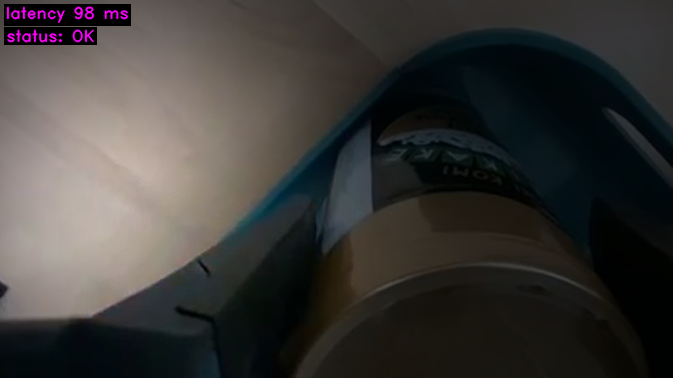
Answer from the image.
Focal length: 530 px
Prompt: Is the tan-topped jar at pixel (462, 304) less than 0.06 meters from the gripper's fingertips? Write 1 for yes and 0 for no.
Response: 1

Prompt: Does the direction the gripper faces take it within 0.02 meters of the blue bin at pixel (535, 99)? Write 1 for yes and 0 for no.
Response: 0

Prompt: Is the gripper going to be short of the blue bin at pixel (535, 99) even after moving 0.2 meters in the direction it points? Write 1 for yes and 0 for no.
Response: 0

